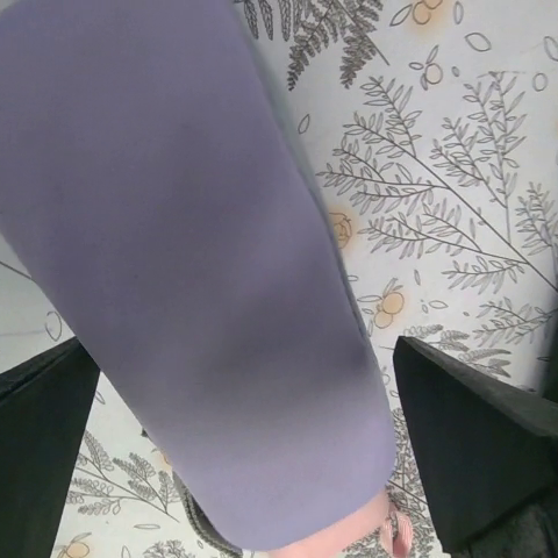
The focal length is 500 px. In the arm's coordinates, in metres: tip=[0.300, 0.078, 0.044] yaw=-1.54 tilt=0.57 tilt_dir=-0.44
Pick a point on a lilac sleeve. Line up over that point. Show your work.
Lilac sleeve: pixel (117, 145)
Where the gripper would land: (245, 347)
Gap right in the picture ≈ -0.033 m
Gap up in the picture ≈ 0.061 m
Picture right, in the arm's axes = (cos(yaw), sin(yaw)) = (cos(-1.54), sin(-1.54)) = (0.031, -1.000)
Picture up, in the arm's axes = (-sin(yaw), cos(yaw)) = (1.000, 0.031)
Move = gap right × picture right + gap up × picture up = -0.033 × (0.031, -1.000) + 0.061 × (1.000, 0.031) = (0.060, 0.035) m
Target = tip + move = (0.300, 0.078) + (0.060, 0.035) = (0.360, 0.113) m
Distance to move = √(0.060² + 0.035²) = 0.069 m
Already lined up (within 0.02 m)? 0.069 ≥ 0.02, so no
